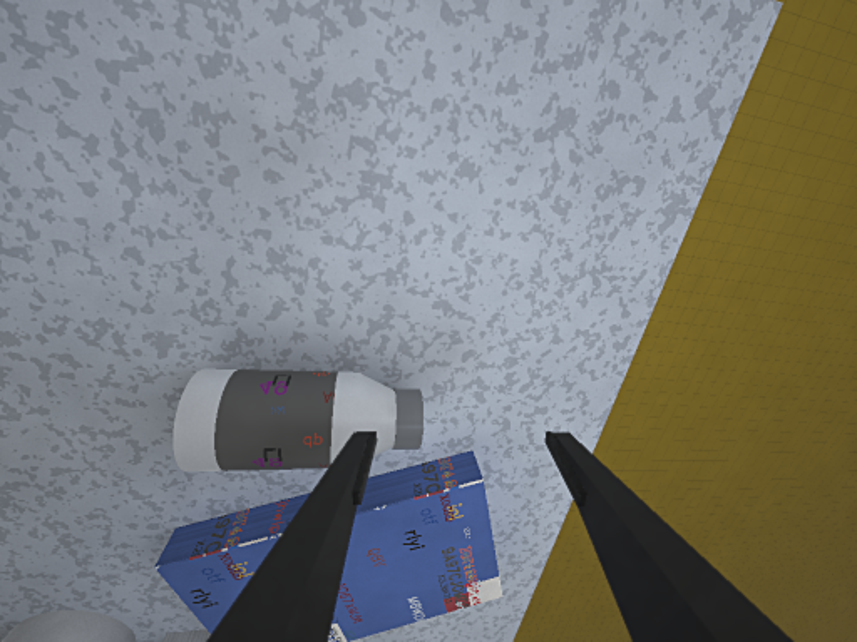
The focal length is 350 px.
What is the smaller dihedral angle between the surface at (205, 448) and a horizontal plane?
6 deg
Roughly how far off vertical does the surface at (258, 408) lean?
41 deg
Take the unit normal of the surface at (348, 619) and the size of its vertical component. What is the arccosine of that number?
0 deg
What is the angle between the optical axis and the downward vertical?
25 deg
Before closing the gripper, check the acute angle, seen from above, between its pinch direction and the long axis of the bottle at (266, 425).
8 deg
